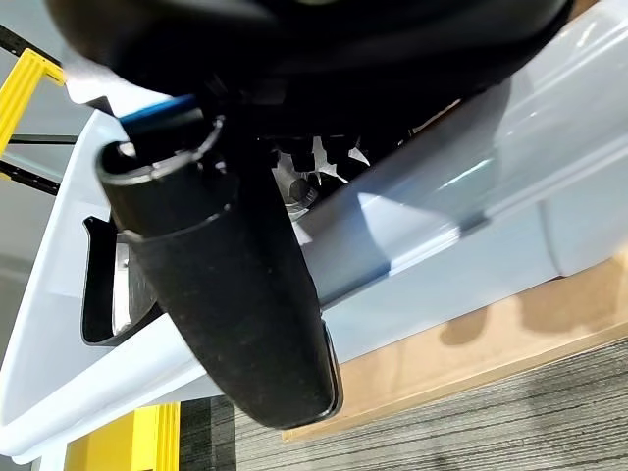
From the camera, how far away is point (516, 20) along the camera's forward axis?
5.2 cm

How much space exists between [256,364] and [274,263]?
1.09 inches

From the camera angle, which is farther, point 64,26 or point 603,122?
point 603,122

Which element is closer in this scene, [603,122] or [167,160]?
[167,160]

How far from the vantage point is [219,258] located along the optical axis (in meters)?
0.062

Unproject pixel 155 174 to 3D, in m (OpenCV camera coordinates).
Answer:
(-0.028, -0.013, 0.052)

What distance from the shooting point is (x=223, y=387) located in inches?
3.10

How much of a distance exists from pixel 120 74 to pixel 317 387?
8.5 cm

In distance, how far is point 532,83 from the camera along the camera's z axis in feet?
0.298

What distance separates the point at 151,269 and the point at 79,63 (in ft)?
0.138

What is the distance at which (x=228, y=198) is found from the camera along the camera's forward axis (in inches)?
2.27

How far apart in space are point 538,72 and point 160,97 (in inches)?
4.22

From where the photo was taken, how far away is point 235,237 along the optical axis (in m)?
0.061

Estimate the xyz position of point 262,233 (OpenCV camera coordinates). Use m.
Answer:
(-0.011, -0.003, 0.063)

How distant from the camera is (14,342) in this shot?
0.842 feet

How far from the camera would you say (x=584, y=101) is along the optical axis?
0.089 m

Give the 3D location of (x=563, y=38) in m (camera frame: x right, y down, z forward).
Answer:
(0.076, -0.063, 0.087)

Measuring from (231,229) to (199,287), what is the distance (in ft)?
0.050

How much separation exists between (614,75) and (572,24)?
0.066 feet

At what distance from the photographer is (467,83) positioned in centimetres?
6.2

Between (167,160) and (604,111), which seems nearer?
(167,160)
